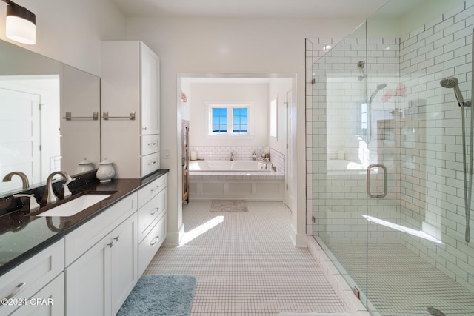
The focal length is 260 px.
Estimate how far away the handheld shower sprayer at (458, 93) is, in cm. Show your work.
Edge pixels: (444, 77), (471, 106)
True span: about 27.2 cm
Apparent span = sqrt((471 - 444)^2 + (106 - 77)^2) = 40 px
Distance = focal length * true span / apparent span = 260 * 27.2 / 40 = 176.8 cm
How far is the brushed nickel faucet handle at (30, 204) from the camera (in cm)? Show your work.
Edge pixels: (19, 193), (35, 210)
True span: about 14.5 cm
Apparent span = sqrt((35 - 19)^2 + (210 - 193)^2) = 23 px
Distance = focal length * true span / apparent span = 260 * 14.5 / 23 = 163.9 cm
